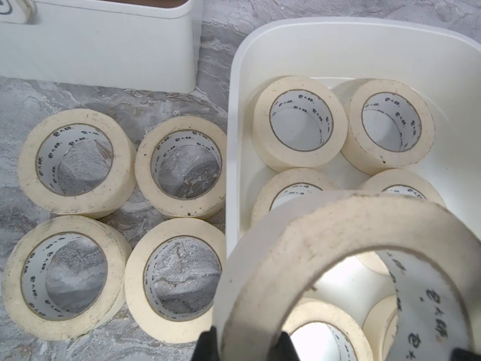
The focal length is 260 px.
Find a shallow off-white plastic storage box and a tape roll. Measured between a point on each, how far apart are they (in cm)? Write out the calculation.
Shallow off-white plastic storage box: at (93, 42), depth: about 26.1 cm
Tape roll: at (67, 128), depth: about 29.1 cm
Offset across the image: about 8.7 cm
Depth offset = 29.1 - 26.1 = 3.0 cm
Distance = sqrt(offset across the image^2 + depth offset^2) = sqrt(8.7^2 + 3.0^2) = 9.2 cm
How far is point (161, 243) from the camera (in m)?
0.27
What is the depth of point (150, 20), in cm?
23.4
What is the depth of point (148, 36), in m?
0.25
